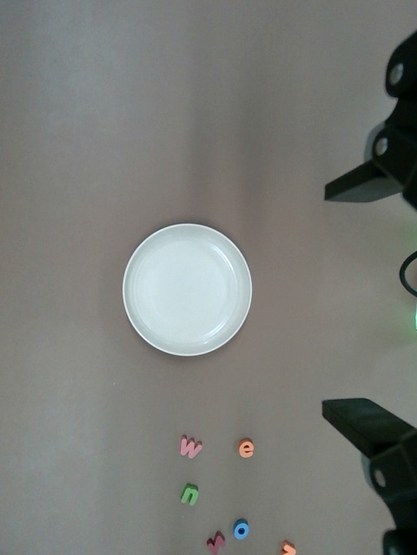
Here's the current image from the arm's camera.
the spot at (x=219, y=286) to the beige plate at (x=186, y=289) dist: 5 cm
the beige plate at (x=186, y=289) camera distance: 52 cm
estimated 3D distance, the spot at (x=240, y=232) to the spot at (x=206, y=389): 26 cm
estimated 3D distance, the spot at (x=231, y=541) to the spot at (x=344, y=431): 56 cm
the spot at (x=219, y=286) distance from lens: 54 cm
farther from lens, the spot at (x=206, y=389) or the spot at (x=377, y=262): The spot at (x=377, y=262)
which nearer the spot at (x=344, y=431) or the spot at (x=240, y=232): The spot at (x=344, y=431)
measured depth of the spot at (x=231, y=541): 54 cm
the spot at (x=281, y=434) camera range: 57 cm
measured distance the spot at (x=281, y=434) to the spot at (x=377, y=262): 36 cm
